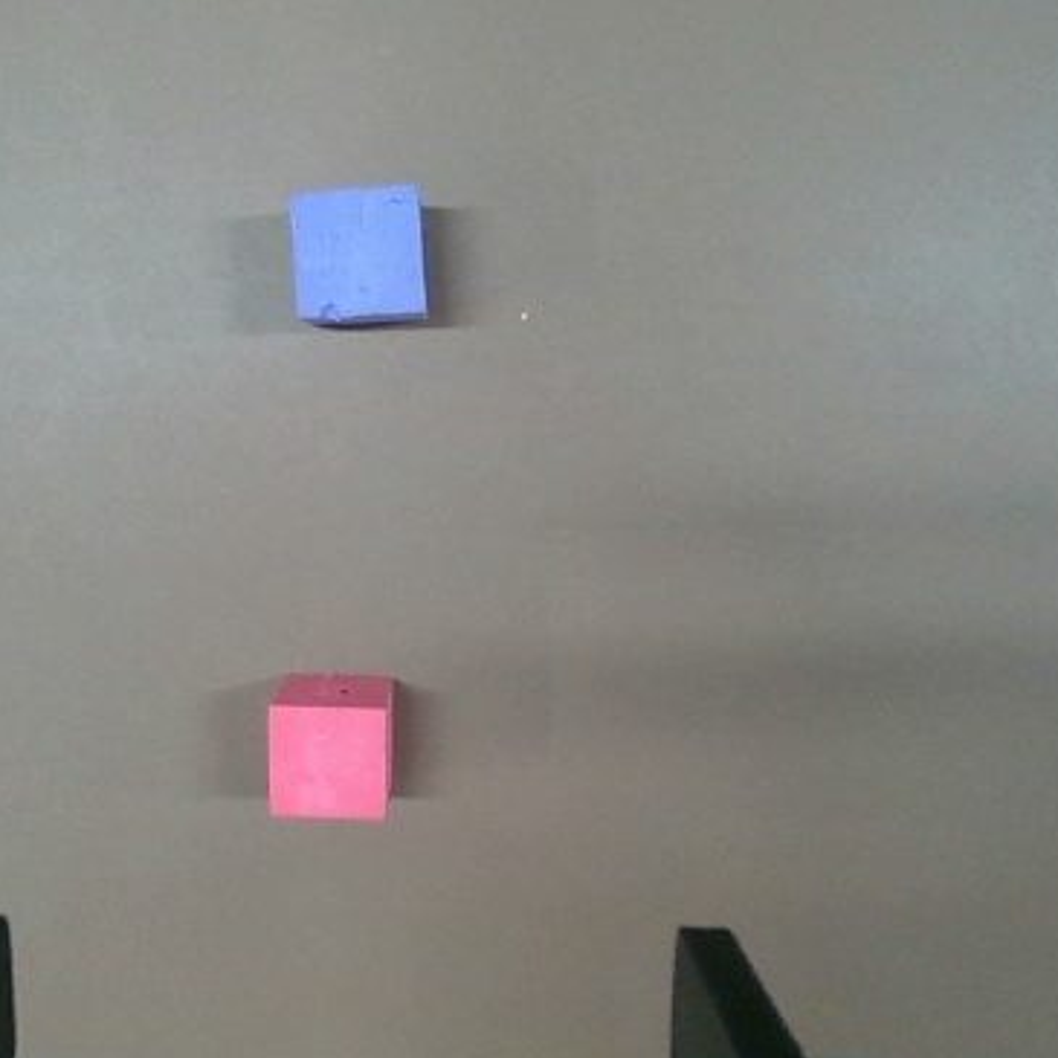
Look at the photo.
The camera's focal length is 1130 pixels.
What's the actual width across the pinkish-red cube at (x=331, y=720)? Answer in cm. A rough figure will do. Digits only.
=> 6
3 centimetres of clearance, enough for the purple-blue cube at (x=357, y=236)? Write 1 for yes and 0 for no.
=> 0
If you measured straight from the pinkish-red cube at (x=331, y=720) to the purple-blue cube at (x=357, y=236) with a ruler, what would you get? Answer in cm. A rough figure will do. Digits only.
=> 23
